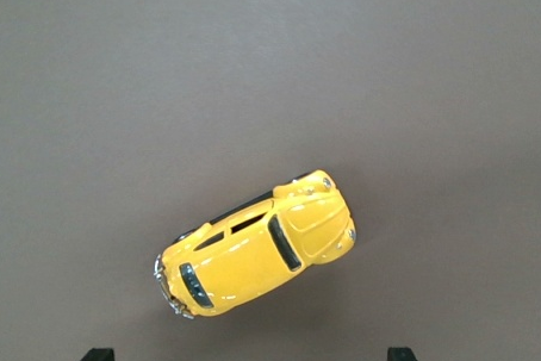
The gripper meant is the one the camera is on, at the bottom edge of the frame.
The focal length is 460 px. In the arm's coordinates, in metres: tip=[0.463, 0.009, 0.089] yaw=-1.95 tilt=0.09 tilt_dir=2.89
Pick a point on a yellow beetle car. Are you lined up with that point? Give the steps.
Yellow beetle car: at (223, 265)
Spot straight below the gripper: (258, 283)
Offset right in the image: about -0.017 m
Offset up in the image: about 0.010 m
Image right, in the arm's axes = (cos(yaw), sin(yaw)) = (cos(-1.95), sin(-1.95)) = (-0.370, -0.929)
Image up, in the arm's axes = (-sin(yaw), cos(yaw)) = (0.929, -0.370)
Move = offset right * image right + offset up * image up = -0.017 * (-0.370, -0.929) + 0.010 * (0.929, -0.370) = (0.016, 0.012) m
New position = tip + move = (0.463, 0.009) + (0.016, 0.012) = (0.479, 0.021) m
Distance to move = sqrt(0.016^2 + 0.012^2) = 0.02000 m
Lined up (within 0.02 m)? 0.02000 >= 0.02, so no
